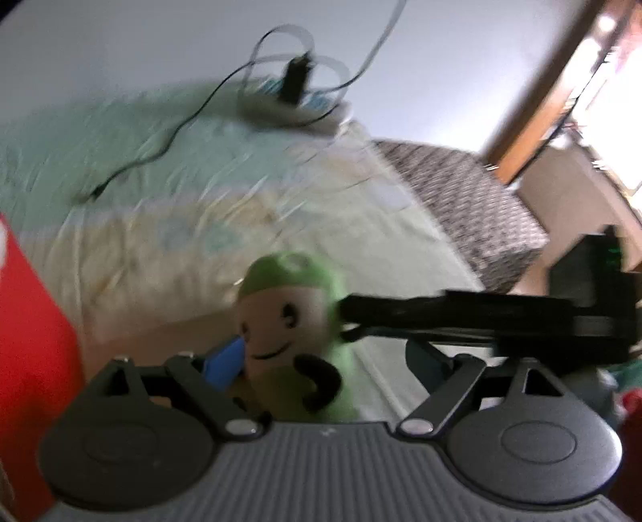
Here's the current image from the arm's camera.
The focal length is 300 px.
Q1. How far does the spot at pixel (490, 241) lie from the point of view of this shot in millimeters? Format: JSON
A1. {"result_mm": 681}

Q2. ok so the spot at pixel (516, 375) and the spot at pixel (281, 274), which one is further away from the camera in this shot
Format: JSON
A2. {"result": "spot at pixel (281, 274)"}

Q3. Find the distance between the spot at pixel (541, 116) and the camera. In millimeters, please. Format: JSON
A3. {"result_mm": 927}

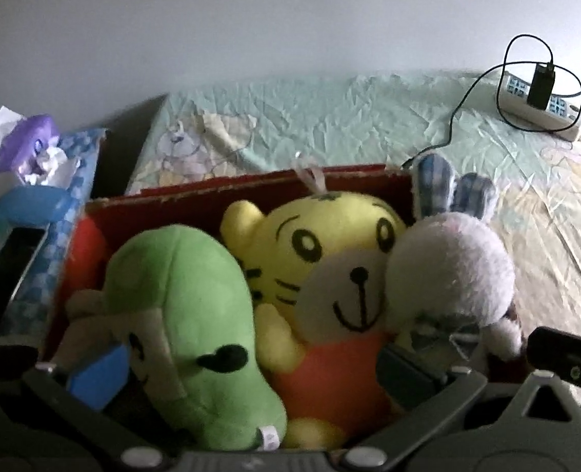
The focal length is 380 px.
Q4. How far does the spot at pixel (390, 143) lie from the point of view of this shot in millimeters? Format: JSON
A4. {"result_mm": 507}

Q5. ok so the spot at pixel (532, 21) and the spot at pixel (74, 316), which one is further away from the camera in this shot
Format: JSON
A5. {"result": "spot at pixel (532, 21)"}

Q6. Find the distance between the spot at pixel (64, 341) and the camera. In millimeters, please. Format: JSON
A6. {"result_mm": 197}

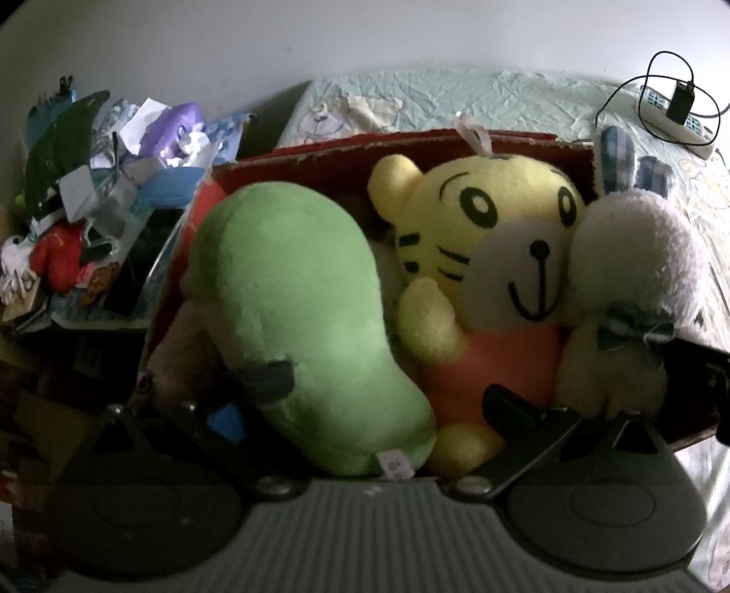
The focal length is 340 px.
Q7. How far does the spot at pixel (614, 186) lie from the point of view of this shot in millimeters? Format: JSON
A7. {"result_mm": 143}

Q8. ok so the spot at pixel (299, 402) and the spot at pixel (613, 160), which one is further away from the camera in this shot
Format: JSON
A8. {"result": "spot at pixel (613, 160)"}

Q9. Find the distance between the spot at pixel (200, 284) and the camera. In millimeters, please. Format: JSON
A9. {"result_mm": 102}

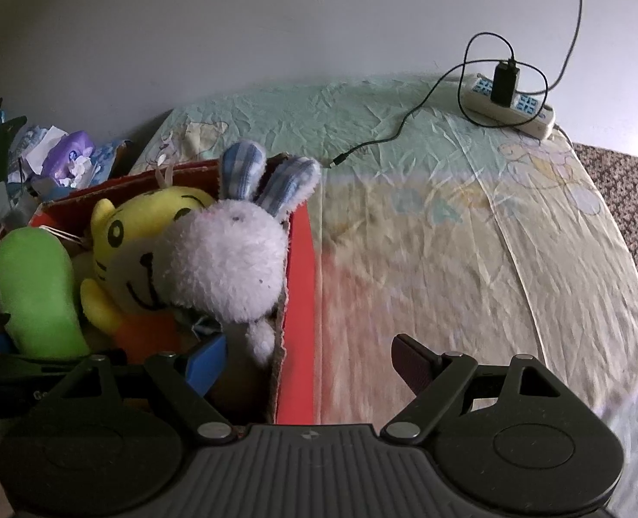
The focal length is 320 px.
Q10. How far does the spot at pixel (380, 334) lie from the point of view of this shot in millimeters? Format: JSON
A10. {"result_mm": 280}

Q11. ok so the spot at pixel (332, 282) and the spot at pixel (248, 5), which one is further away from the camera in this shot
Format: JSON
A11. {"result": "spot at pixel (248, 5)"}

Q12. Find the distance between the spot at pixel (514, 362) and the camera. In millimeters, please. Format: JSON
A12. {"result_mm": 80}

